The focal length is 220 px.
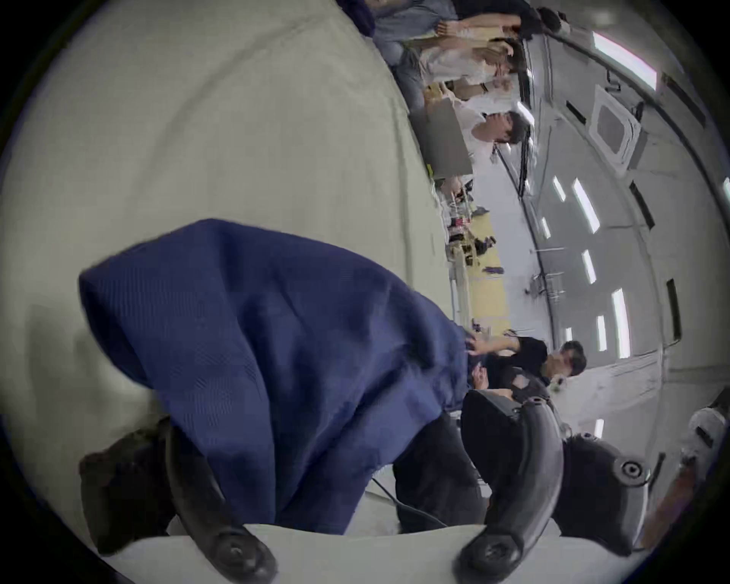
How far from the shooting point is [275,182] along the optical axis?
0.372 feet

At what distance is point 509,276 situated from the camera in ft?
16.637

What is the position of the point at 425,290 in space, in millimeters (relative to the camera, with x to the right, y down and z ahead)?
(127, -6, 442)

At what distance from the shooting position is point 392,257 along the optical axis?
0.915 ft

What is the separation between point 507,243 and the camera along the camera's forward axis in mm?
5389

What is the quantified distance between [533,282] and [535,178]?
4.468m

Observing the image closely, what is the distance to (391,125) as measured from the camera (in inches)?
15.87

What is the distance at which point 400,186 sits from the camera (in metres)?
0.368

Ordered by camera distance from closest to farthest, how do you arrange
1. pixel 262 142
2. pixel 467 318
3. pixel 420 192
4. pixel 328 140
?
1. pixel 262 142
2. pixel 328 140
3. pixel 420 192
4. pixel 467 318

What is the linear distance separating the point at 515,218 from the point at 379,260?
792.5 cm

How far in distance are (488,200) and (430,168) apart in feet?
22.407

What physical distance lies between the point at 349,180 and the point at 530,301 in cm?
669.3

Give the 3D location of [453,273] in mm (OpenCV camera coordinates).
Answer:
(1334, -297, 3058)

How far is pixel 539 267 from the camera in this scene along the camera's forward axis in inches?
213.52

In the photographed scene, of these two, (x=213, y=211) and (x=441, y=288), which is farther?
(x=441, y=288)

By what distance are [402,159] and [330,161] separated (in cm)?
33.6

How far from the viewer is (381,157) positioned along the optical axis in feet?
0.974

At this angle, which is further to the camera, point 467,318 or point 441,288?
point 467,318

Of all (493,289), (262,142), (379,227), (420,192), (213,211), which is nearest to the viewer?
(213,211)

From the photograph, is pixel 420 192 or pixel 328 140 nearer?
pixel 328 140

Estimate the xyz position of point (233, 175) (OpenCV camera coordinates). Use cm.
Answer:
(-6.8, -6.1, 8.8)

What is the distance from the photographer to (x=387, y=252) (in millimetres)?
263

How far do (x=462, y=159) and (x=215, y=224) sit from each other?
85.2 centimetres
